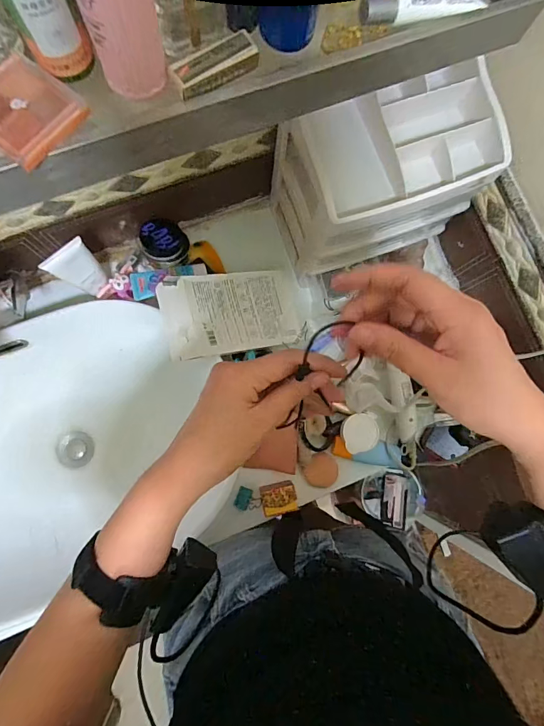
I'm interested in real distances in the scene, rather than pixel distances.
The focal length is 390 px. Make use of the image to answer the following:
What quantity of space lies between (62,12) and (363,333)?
0.26 meters

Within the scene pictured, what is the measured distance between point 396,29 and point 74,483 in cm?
76.8

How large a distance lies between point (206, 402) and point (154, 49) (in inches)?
9.33

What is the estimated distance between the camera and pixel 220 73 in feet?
0.92

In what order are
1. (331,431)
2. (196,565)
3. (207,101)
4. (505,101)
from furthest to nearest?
(331,431)
(505,101)
(196,565)
(207,101)

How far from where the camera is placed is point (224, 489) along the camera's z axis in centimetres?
57.4

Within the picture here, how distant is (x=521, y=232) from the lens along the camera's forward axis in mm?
521

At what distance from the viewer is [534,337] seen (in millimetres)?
564

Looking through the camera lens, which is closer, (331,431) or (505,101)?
(505,101)

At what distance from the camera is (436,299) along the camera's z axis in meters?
0.23

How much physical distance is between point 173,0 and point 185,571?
423mm

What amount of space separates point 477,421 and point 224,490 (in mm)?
414

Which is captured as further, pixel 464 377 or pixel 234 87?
pixel 234 87

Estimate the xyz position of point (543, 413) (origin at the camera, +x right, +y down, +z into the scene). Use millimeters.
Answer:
(166, 31, 241)

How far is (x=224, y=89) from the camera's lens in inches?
11.45

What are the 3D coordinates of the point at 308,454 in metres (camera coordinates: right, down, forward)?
(0.057, 0.144, 0.620)

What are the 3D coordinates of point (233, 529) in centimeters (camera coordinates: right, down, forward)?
(-5.8, 25.0, 59.1)

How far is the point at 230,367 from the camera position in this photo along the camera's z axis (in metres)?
0.28

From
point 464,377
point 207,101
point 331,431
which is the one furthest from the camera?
point 331,431

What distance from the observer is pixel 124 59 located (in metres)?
0.25

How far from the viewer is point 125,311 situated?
674 mm

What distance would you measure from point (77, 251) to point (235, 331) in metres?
0.23

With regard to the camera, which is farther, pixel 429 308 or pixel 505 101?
pixel 505 101
